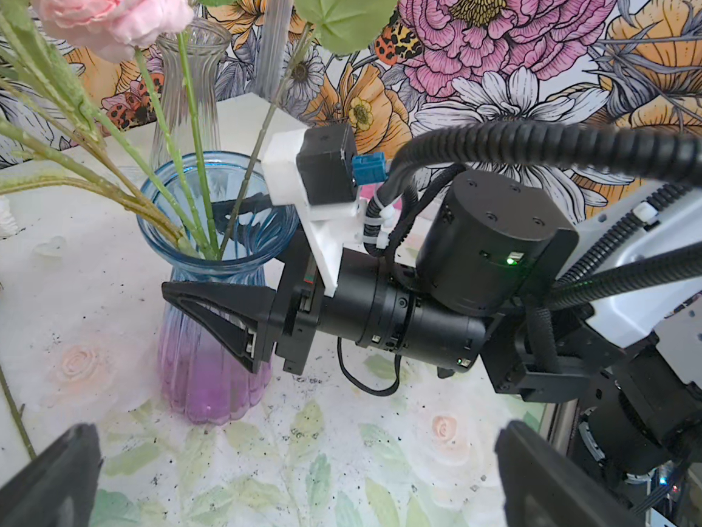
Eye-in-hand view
Robot self-check: advance 8.2 cm in gripper direction; still short of the smooth stem near <211, 227>? yes
Follow the gripper's pointing line: does it get within 5 cm of the smooth stem near <211, 227>? no
